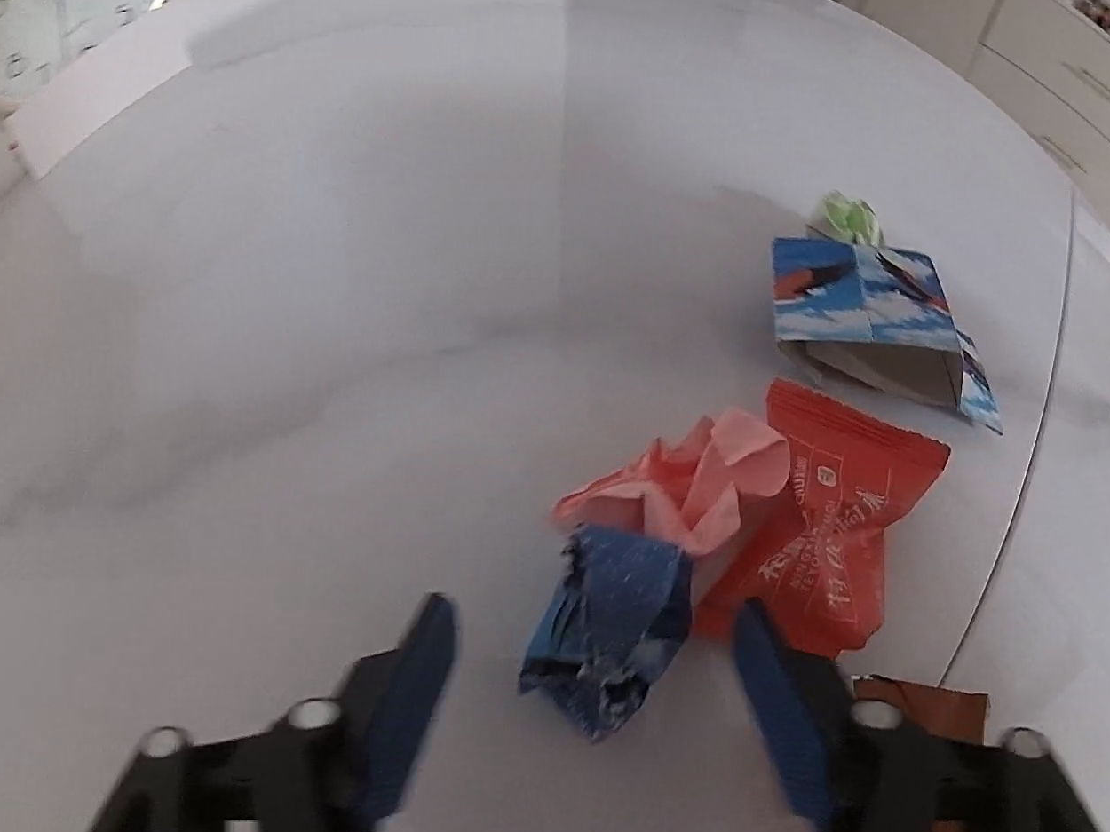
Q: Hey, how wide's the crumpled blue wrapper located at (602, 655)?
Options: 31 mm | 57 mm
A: 31 mm
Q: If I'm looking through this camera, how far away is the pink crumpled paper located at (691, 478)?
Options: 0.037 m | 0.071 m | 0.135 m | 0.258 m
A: 0.135 m
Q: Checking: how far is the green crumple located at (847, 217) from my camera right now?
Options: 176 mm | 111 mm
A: 176 mm
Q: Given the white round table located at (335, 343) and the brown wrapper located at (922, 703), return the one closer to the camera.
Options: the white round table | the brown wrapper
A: the brown wrapper
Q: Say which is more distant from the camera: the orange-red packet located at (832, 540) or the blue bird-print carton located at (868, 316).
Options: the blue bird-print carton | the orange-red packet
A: the blue bird-print carton
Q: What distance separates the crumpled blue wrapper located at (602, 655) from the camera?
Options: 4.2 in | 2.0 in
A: 4.2 in
